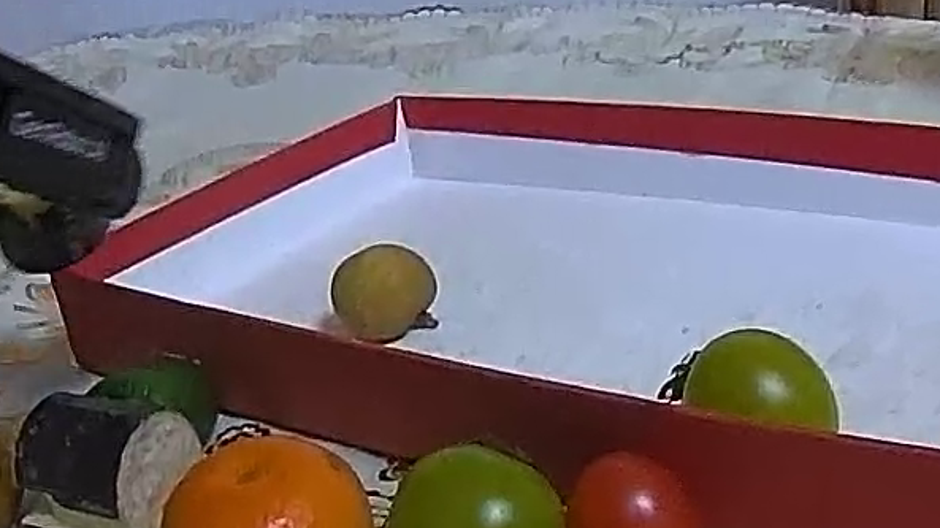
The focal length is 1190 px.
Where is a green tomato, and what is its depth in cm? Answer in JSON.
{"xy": [763, 381], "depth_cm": 24.8}
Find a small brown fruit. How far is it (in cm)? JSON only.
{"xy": [382, 290], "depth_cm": 33.4}
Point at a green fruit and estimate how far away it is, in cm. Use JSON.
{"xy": [157, 394], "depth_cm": 28.1}
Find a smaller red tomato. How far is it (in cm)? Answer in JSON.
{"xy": [636, 520], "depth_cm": 22.4}
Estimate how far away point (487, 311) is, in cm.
36.3
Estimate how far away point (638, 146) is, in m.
0.434
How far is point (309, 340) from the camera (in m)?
0.282
